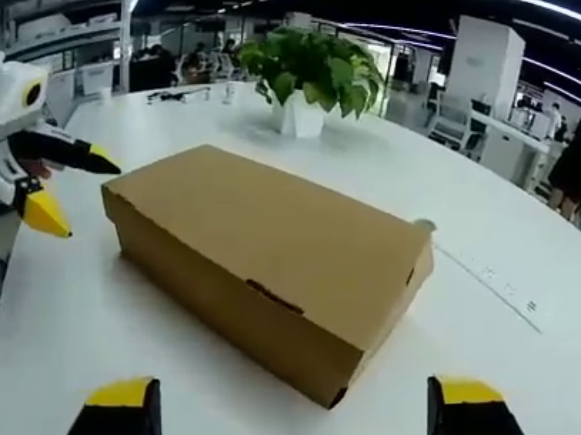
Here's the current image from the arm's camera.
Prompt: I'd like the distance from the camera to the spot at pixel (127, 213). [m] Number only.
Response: 0.26

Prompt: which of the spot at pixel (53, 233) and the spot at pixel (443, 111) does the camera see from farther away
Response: spot at pixel (443, 111)

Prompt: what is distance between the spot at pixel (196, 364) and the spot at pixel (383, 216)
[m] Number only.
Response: 0.21

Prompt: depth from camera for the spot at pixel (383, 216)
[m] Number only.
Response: 0.26

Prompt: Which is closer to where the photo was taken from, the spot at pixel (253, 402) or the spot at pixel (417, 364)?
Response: spot at pixel (253, 402)

